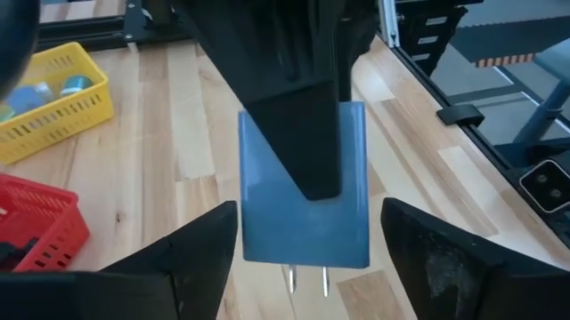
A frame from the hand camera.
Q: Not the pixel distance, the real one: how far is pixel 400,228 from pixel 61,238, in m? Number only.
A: 0.271
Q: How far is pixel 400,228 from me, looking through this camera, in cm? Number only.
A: 9.2
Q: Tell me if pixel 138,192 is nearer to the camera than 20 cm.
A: No
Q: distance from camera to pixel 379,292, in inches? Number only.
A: 10.0
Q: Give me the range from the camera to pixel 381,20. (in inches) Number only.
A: 19.4
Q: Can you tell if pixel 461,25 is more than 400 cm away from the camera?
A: No
